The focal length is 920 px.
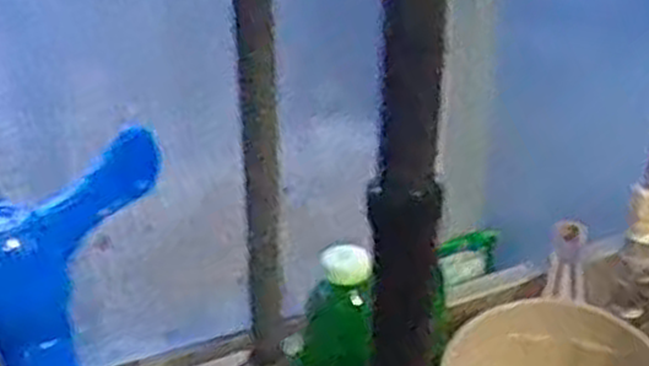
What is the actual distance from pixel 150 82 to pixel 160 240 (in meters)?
0.13

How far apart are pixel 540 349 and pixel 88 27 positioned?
41.8cm

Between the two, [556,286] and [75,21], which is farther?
[556,286]

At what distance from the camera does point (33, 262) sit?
0.27m

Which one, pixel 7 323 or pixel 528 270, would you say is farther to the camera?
pixel 528 270

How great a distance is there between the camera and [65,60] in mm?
660

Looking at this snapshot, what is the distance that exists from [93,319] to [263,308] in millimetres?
249

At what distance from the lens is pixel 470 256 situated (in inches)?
32.50

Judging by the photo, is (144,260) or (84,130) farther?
(144,260)

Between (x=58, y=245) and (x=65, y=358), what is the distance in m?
0.03

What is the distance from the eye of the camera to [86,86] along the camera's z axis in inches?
26.64

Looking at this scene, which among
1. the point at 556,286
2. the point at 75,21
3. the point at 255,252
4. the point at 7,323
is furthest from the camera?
the point at 556,286

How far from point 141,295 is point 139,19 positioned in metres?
0.23

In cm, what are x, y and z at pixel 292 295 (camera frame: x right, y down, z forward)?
(-1.9, 6.7, 54.5)

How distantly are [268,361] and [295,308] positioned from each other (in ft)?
0.15

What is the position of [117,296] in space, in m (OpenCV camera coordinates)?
(-0.166, 0.092, 0.754)

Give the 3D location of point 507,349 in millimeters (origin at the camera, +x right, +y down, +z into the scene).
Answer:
(150, 137, 742)

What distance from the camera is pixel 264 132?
49.6cm

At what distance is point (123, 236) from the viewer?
74.5cm

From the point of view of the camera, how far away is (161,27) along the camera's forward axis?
26.70 inches

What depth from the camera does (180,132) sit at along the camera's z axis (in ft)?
2.37

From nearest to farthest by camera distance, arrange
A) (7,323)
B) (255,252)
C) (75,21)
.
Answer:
(7,323) → (255,252) → (75,21)

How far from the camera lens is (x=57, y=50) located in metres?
0.66
